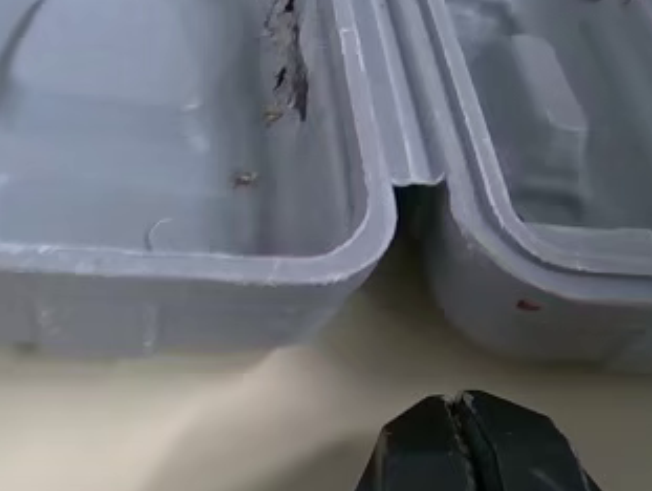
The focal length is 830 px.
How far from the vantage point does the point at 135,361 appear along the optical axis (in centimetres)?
10.0

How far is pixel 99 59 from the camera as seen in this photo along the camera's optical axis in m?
0.123

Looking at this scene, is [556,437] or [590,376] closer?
[556,437]

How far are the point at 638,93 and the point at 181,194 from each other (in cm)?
8.5

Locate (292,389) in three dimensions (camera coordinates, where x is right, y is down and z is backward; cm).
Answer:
(-0.4, 1.8, -10.2)

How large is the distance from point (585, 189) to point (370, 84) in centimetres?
4.5

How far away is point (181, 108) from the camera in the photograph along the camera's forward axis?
121mm

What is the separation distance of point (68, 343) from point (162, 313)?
1.2cm

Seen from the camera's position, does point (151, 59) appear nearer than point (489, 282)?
No

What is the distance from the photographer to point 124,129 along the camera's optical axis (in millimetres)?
116

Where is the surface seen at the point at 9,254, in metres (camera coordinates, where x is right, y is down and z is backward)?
(-0.029, 0.001, -0.078)

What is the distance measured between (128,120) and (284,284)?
45mm

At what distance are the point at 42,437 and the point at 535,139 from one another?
3.43 inches

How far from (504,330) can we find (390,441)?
0.089ft

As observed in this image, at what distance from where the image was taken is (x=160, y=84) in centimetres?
12.3

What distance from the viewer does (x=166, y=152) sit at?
0.378ft

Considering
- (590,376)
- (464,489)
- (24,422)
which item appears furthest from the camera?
(590,376)

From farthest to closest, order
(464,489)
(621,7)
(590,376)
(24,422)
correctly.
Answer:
(621,7), (590,376), (24,422), (464,489)

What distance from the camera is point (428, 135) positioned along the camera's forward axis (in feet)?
0.345

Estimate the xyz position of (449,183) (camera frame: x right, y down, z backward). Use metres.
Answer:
(0.015, -0.007, -0.098)

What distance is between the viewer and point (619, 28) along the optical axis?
15.9 cm

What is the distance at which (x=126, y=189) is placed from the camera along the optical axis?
110 millimetres
